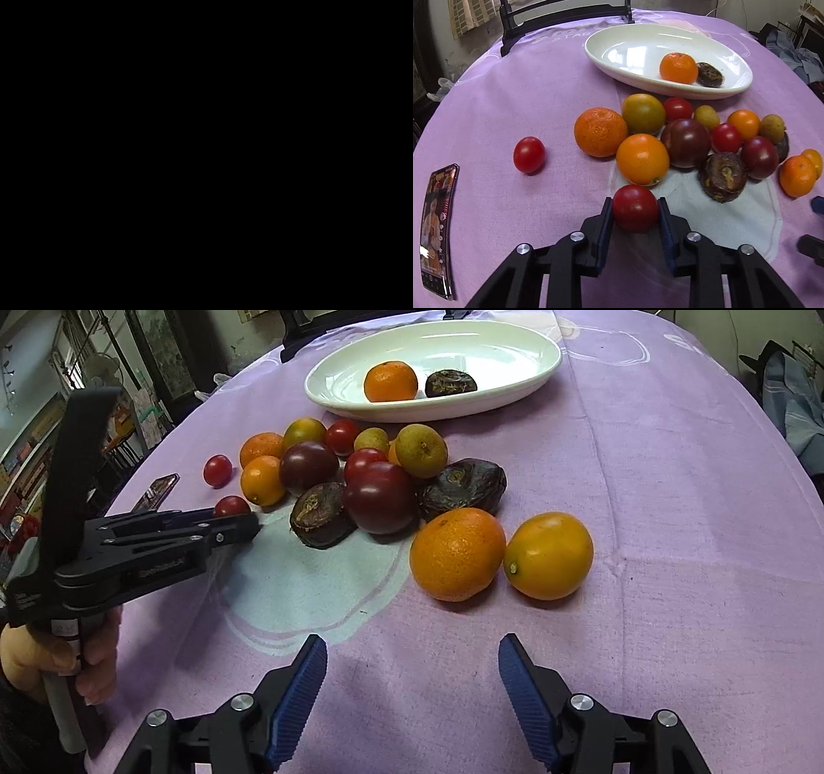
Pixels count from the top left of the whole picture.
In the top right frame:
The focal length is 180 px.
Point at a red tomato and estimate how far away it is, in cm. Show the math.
Pixel: (635, 207)
Edges: (613, 208), (658, 208)
Size in the image = 658 - 613 = 45 px
Real size ≈ 2.7 cm
Depth = focal length × real size / size in the image = 180 × 2.7 / 45 = 10.8 cm
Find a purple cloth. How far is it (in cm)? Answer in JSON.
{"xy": [521, 98], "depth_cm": 19.5}
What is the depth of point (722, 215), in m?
0.123
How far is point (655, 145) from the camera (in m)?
0.122
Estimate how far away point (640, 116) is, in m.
0.145
